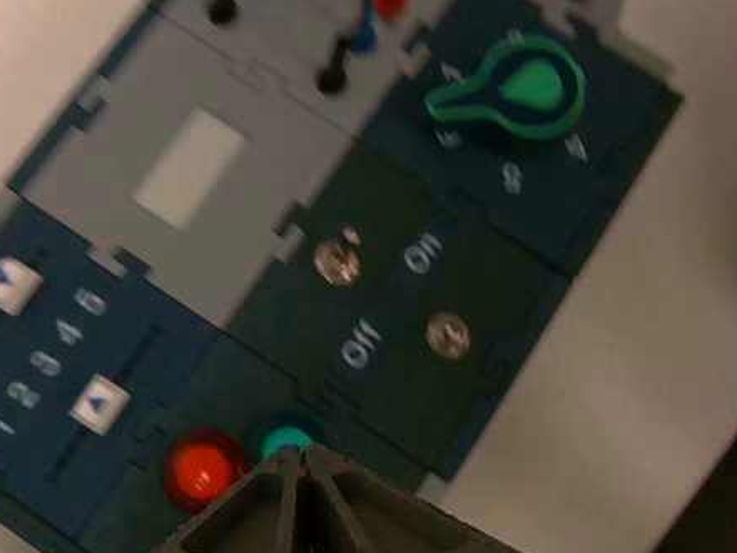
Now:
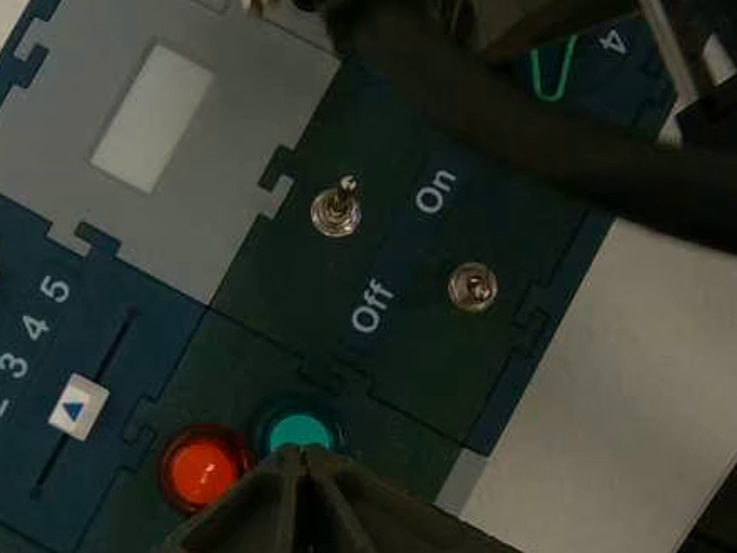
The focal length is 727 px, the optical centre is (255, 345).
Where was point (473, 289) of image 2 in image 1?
[448, 335]
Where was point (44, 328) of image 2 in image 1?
[76, 333]
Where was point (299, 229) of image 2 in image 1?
[305, 272]
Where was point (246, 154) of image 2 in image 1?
[265, 205]
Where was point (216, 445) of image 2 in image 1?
[217, 450]
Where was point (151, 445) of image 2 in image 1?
[159, 445]
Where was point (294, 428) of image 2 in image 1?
[286, 440]
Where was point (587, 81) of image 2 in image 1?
[554, 175]
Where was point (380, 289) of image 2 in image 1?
[368, 329]
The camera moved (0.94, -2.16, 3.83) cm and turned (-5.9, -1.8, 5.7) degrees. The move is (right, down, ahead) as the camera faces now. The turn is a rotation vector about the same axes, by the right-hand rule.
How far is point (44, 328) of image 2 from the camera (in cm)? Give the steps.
Match in image 1: (76, 333)
Lens distortion: small
Corrected for the turn = (76, 333) rotated by (5.9, 1.8, -5.7) degrees = (95, 275)
Shift in y = 275 − 328 = -53 px
Pixels from centre = 275 − 345 = -70 px
Depth = (focal length × move down − pixels from centre × move ahead) ÷ shift = (727 × (-2.16) − (-70) × 3.83) ÷ (-53) = (-1570.32 − (-268.1)) ÷ (-53) = -1302.22 ÷ (-53) = 24.6 cm
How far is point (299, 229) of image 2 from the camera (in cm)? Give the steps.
Match in image 1: (305, 272)
Lens distortion: small
Corrected for the turn = (305, 272) rotated by (5.9, 1.8, -5.7) degrees = (318, 189)
Shift in y = 189 − 229 = -40 px
Pixels from centre = 189 − 345 = -156 px
Depth = (focal length × move down − pixels from centre × move ahead) ÷ shift = (727 × (-2.16) − (-156) × 3.83) ÷ (-40) = (-1570.32 − (-597.48)) ÷ (-40) = -972.84 ÷ (-40) = 24.3 cm
